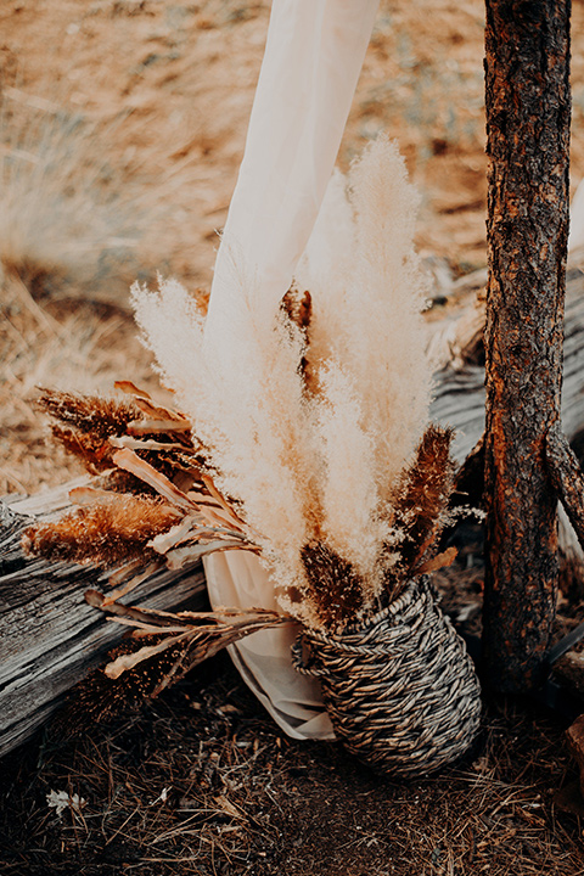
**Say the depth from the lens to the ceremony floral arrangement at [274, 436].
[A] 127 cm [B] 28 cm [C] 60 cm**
[A] 127 cm

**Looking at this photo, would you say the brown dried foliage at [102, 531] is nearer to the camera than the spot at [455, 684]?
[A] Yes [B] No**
[A] Yes

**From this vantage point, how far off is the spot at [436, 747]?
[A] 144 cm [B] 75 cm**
[A] 144 cm

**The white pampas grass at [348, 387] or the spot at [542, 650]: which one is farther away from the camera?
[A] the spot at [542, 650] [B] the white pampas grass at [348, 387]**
[A] the spot at [542, 650]

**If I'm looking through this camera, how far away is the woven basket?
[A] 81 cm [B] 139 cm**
[B] 139 cm

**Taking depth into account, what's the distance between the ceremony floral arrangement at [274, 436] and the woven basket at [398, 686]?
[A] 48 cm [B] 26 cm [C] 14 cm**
[A] 48 cm

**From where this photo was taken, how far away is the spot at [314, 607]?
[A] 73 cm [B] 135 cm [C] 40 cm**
[B] 135 cm

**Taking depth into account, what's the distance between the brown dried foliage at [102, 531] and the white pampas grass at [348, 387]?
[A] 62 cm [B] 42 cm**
[B] 42 cm

